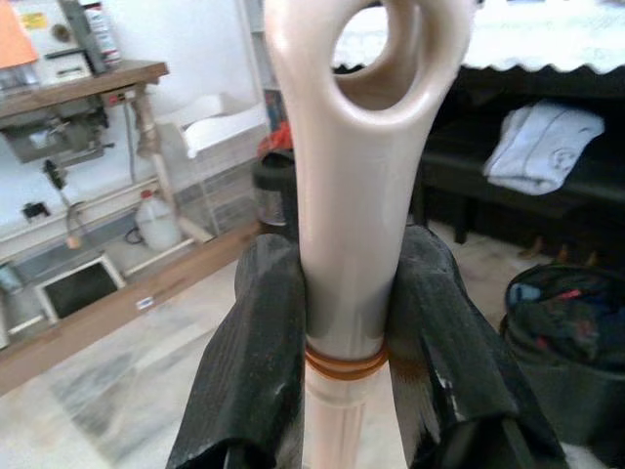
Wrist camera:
Input: At what distance from the camera does the spot at pixel (134, 312) appear in centimetres?
Output: approx. 129.1 centimeters
Input: Looking at this photo, what's the depth of the spot at pixel (62, 412) in centimetres?
Output: approx. 103.4 centimeters
Input: please estimate depth for the spot at pixel (302, 140)
Answer in centimetres.
Output: approx. 6.6 centimeters
Input: How far does the camera sit from the spot at pixel (374, 222) in centimetres?
Output: approx. 7.1 centimeters
